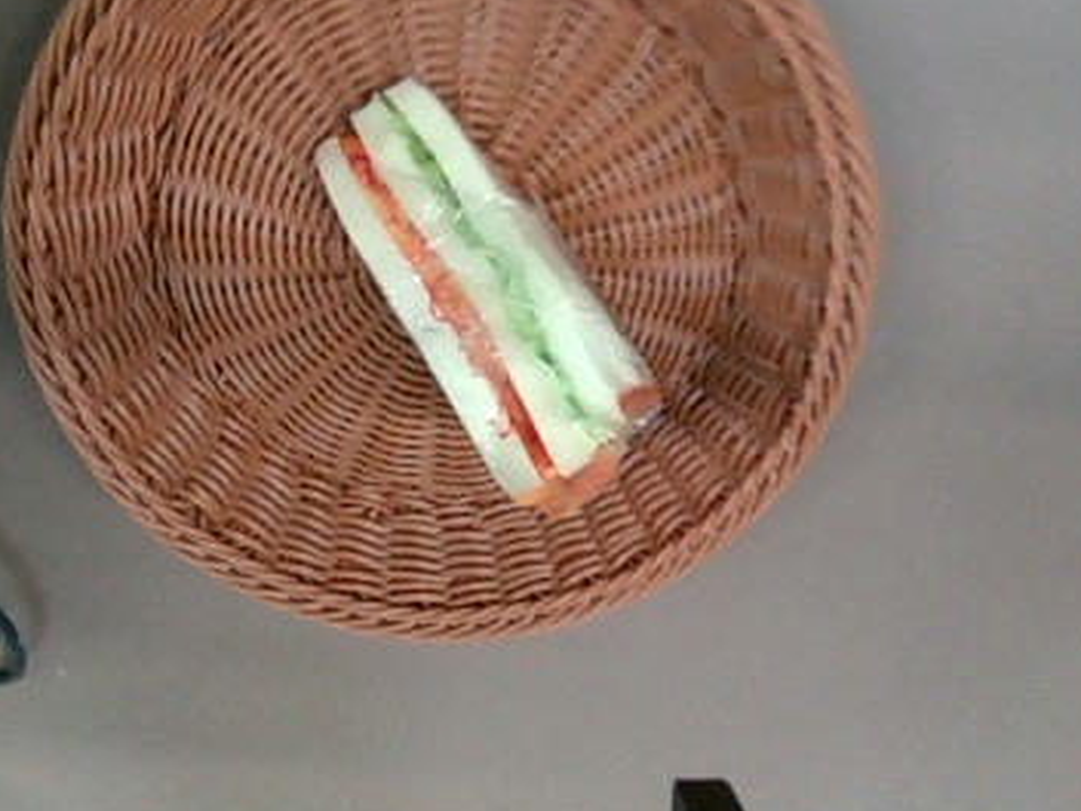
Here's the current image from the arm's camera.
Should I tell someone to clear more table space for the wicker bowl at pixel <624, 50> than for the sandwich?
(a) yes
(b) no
a
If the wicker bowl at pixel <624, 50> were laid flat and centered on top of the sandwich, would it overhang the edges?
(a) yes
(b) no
a
